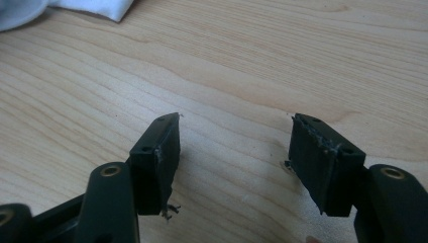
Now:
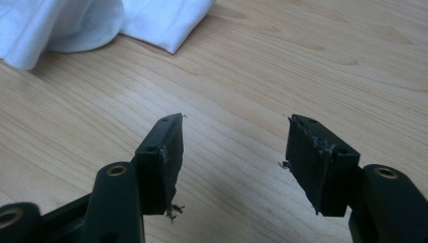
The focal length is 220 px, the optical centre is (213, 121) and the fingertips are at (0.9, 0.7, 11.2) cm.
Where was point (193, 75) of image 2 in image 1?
[142, 43]
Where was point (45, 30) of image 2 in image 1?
out of view
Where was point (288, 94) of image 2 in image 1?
[261, 51]
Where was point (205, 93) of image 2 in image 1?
[156, 61]
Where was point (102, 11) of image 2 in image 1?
out of view
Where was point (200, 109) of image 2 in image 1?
[152, 81]
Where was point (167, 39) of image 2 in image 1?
[107, 5]
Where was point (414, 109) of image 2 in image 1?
[427, 52]
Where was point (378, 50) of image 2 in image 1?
out of view
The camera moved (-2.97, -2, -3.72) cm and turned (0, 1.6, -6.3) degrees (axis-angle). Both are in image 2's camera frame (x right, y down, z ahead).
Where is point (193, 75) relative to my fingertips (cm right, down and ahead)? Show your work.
Match in image 1: (142, 43)
Lens distortion: small
Without the rotation = (142, 43) rotated by (0, -1.6, 6.3) degrees = (144, 35)
Parallax in x = 144 - 193 = -49 px
Pixels from centre = 144 - 213 = -69 px
Depth = (focal length * move right - pixels from centre * move ahead) / parallax = (220 * (-2.97) - (-69) * (-3.72)) / (-49) = (-653.4 - 256.68) / (-49) = -910.08 / (-49) = 18.6 cm
Right of the camera = (x - centre x) * depth / focal length = (193 - 213) * 18.6 / 220 = -1.7 cm
Down from the camera = (y - centre y) * depth / focal length = (75 - 121) * 18.6 / 220 = -3.9 cm
Offset = (right, down, depth) - fingertips = (-1.7, -3.9, 18.6) - (0.9, 0.7, 11.2) = (-2.6, -4.6, 7.4) cm
If I closed now, would that point be between the fingertips? no
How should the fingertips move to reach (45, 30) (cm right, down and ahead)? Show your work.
Match in image 1: out of view, so can't triangulate
Estimated depth ~ 15.8 cm
Right of the camera = (x - centre x) * depth / focal length = (45 - 213) * 15.8 / 220 = -12.1 cm
Down from the camera = (y - centre y) * depth / focal length = (30 - 121) * 15.8 / 220 = -6.5 cm
Offset = (right, down, depth) - fingertips = (-12.1, -6.5, 15.8) - (0.9, 0.7, 11.2) = (-13.0, -7.2, 4.6) cm
If I closed now, would that point be between the fingertips? no
